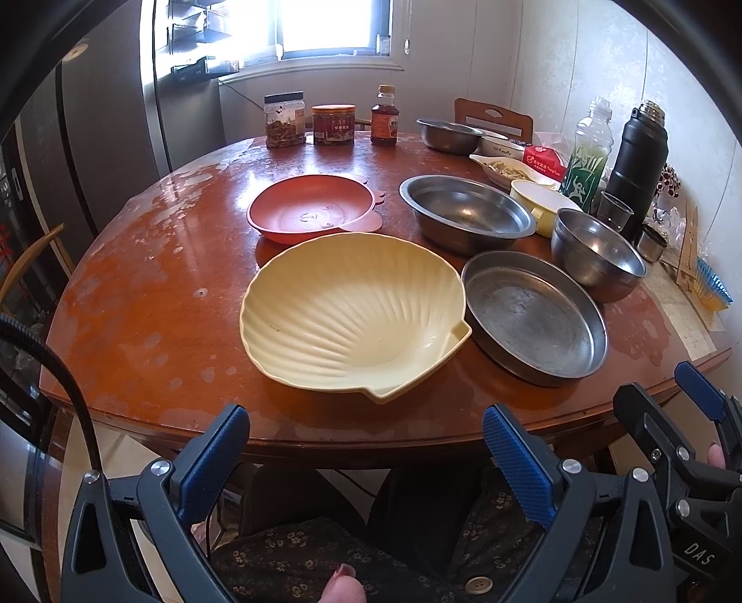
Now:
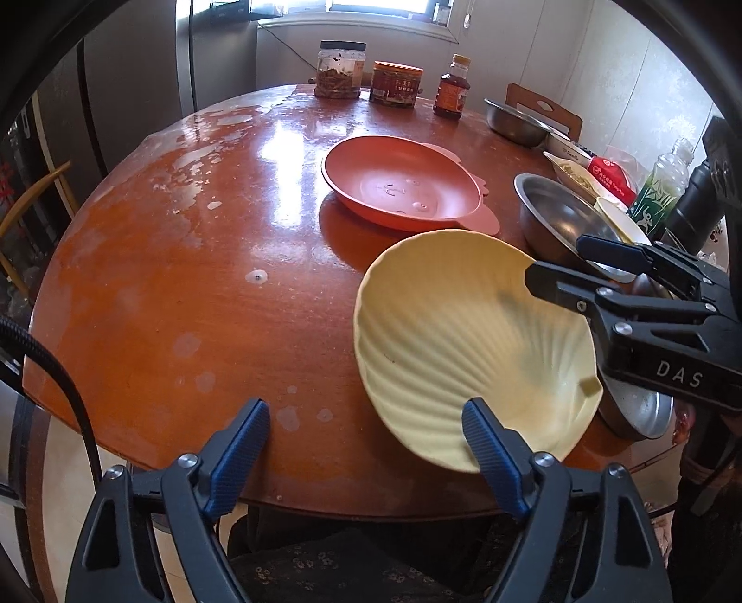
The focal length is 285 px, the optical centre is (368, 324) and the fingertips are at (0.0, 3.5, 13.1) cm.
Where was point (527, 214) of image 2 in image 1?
[413, 209]
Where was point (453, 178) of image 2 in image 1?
[358, 196]
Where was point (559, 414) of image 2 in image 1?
[428, 359]
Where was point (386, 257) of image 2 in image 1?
[273, 262]
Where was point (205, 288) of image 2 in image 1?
[166, 305]
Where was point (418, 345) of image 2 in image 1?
[298, 318]
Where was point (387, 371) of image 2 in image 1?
[271, 336]
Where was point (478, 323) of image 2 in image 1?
[352, 299]
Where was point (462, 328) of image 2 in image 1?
[337, 304]
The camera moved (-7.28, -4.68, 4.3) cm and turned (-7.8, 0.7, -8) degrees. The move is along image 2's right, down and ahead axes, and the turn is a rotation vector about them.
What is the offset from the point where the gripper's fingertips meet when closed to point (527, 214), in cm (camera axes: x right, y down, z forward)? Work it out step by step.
Match in image 1: (413, 209)
Lens distortion: too large to triangulate
Depth by eye ≈ 20.0 cm
Right of the camera ≈ 13.4 cm
Down from the camera ≈ -9.3 cm
From the fingertips = (right, down, depth) - fingertips = (13.4, -9.3, 20.0) - (0.0, 3.5, 13.1) = (13.4, -12.8, 6.9) cm
Is that point where the fingertips would close? no
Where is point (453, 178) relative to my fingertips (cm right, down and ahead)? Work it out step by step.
Match in image 1: (358, 196)
Lens distortion: too large to triangulate
Depth by eye ≈ 23.8 cm
Right of the camera ≈ 8.2 cm
Down from the camera ≈ -13.9 cm
From the fingertips = (right, down, depth) - fingertips = (8.2, -13.9, 23.8) - (0.0, 3.5, 13.1) = (8.2, -17.4, 10.7) cm
Is that point where the fingertips would close? no
